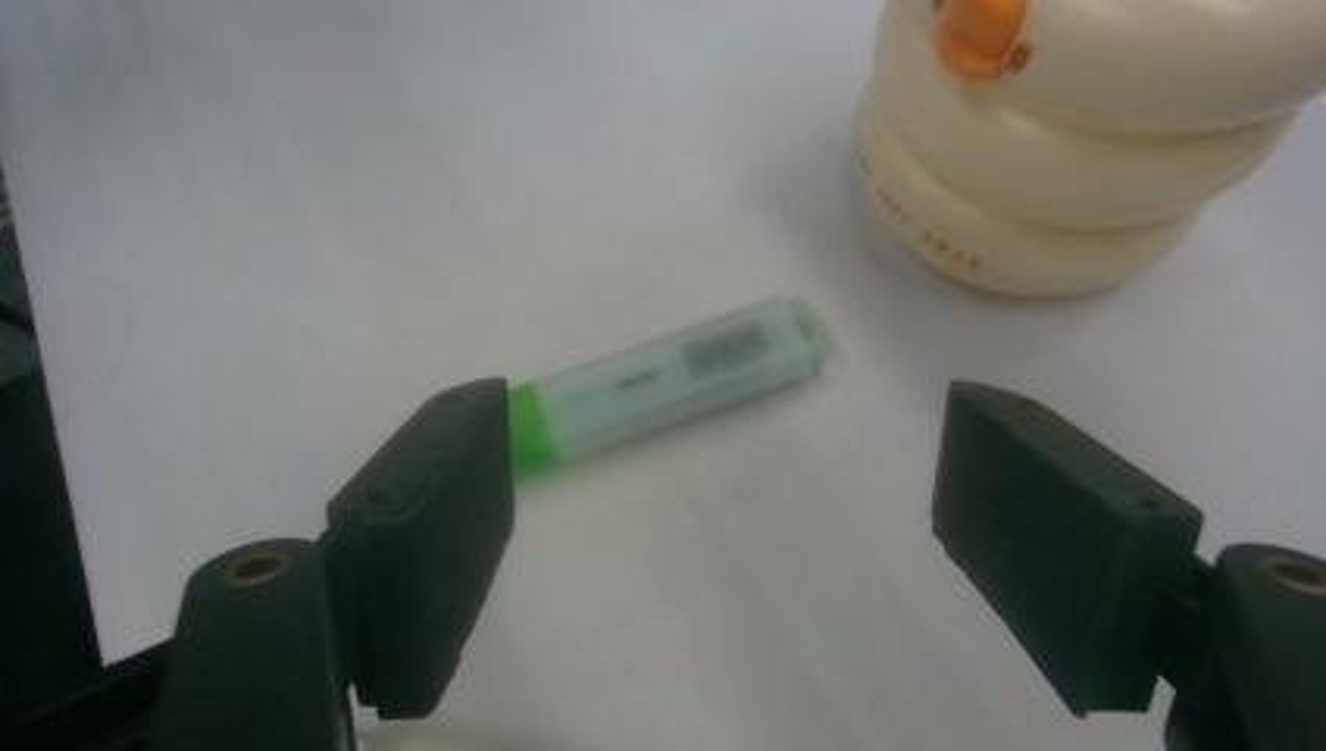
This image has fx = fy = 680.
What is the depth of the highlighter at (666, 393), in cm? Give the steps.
True size ~ 2.4 cm
Opposite edges: (649, 343), (676, 423)
Size in pixels = sqrt((676 - 649)**2 + (423 - 343)**2) = 84 px
Depth = focal length * true size / size in pixels = 680 * 2.4 / 84 = 19.4 cm
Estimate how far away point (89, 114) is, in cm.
26.4
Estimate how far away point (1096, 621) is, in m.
0.070
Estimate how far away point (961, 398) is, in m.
0.093
